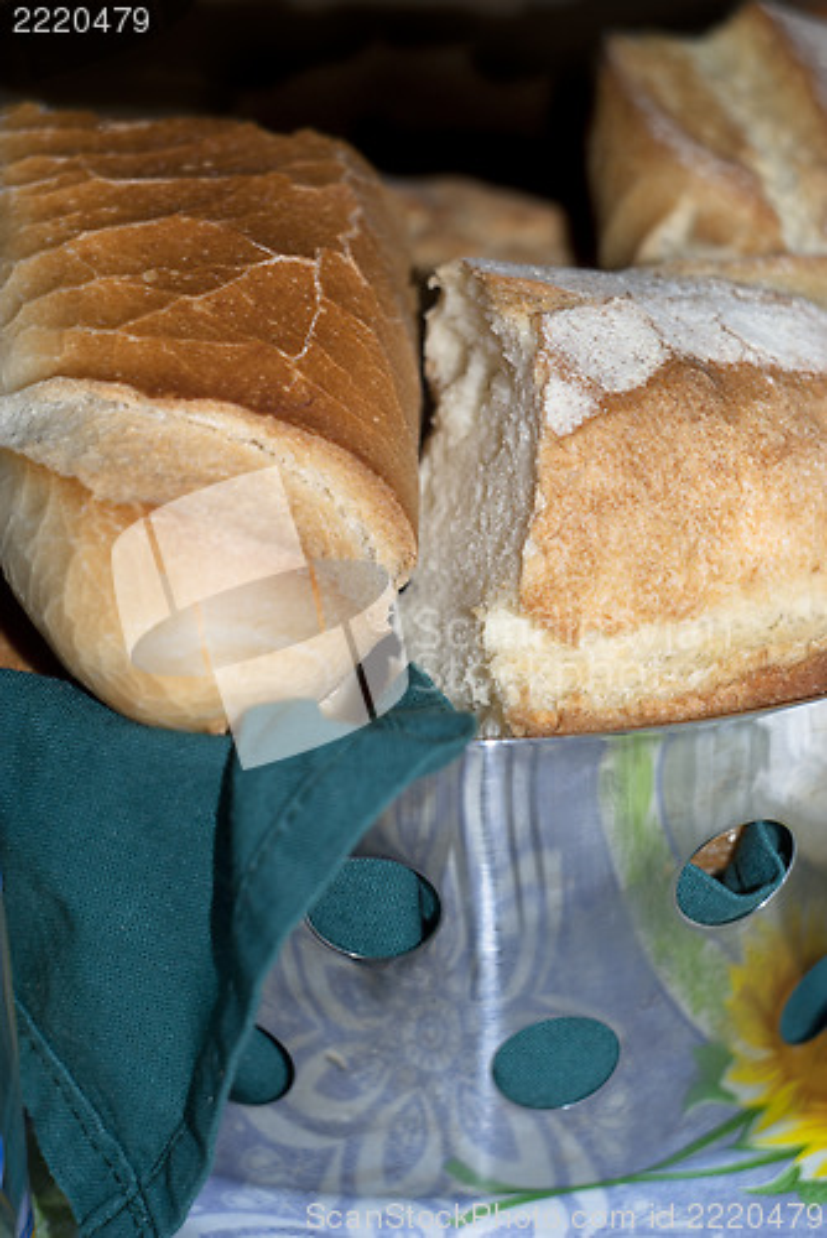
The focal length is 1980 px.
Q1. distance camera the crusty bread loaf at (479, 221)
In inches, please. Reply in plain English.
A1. The distance between the lens and the crusty bread loaf at (479, 221) is 27.6 in.

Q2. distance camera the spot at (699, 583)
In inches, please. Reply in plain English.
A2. The distance between the lens and the spot at (699, 583) is 19.9 in.

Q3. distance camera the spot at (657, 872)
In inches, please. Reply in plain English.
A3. The distance between the lens and the spot at (657, 872) is 18.8 in.

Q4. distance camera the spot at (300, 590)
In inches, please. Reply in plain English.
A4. The distance between the lens and the spot at (300, 590) is 18.2 in.

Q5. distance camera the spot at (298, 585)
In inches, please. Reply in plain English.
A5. The distance between the lens and the spot at (298, 585) is 18.2 in.

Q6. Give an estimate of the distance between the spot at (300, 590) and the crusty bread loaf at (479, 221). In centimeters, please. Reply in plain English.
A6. The direct distance between the spot at (300, 590) and the crusty bread loaf at (479, 221) works out to 27.8 cm.

